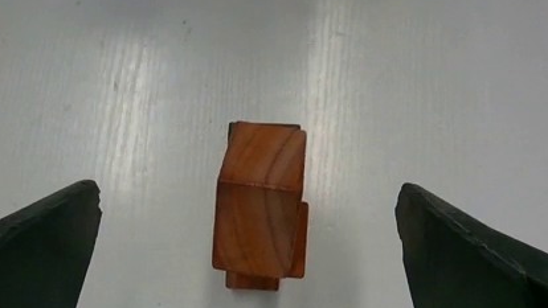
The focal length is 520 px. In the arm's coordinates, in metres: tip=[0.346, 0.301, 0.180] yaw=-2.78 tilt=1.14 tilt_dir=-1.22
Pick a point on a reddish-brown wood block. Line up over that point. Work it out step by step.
Reddish-brown wood block: pixel (261, 212)
Going straight down, the gripper lands at: (248, 210)
Gap right in the picture ≈ 0.004 m
Gap up in the picture ≈ 0.000 m
Picture right, in the arm's axes = (cos(yaw), sin(yaw)) = (cos(-2.78), sin(-2.78)) = (-0.935, -0.354)
Picture up, in the arm's axes = (-sin(yaw), cos(yaw)) = (0.354, -0.935)
Move = gap right × picture right + gap up × picture up = 0.004 × (-0.935, -0.354) + 0.000 × (0.354, -0.935) = (-0.004, -0.001) m
New position = tip + move = (0.346, 0.301) + (-0.004, -0.001) = (0.342, 0.300) m
Distance to move = √((-0.004)² + (-0.001)²) = 0.004 m
Lined up to begin with (within 0.02 m)? 0.004 < 0.02, so yes
